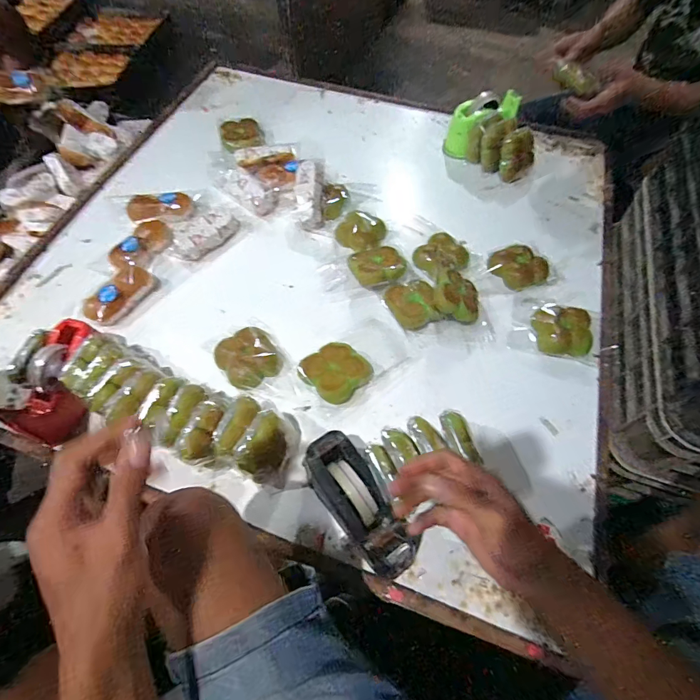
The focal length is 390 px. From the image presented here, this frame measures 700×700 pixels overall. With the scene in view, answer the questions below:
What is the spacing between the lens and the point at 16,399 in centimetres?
71.1

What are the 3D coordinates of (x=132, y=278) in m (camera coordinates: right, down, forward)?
(-0.435, -0.142, 0.779)

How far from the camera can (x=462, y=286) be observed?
733 mm

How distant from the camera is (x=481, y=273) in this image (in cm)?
79.2

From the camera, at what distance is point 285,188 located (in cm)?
91.3

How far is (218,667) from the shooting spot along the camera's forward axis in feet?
1.009

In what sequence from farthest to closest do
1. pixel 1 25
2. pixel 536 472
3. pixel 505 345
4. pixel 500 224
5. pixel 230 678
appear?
pixel 1 25 > pixel 500 224 > pixel 505 345 > pixel 536 472 > pixel 230 678

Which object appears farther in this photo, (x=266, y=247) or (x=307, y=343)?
(x=266, y=247)

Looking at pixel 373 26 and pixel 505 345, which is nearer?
pixel 505 345

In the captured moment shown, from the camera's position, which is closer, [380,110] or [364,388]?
[364,388]

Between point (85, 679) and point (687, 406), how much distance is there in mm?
675

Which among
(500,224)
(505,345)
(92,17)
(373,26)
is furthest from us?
(92,17)

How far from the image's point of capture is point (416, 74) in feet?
4.073

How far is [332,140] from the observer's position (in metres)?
1.096

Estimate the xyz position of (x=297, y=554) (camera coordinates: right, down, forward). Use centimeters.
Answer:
(-7.7, 29.6, 56.4)

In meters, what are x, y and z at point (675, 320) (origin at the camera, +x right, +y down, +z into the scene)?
(0.472, -0.043, 0.565)

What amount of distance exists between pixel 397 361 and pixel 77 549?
1.821 feet

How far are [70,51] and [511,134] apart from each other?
1779 millimetres

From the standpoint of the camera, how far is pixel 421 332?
2.436 ft

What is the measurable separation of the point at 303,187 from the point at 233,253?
8.40 inches

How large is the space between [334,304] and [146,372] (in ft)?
1.173

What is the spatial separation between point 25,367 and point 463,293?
757 mm

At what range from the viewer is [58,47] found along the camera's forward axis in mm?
1570
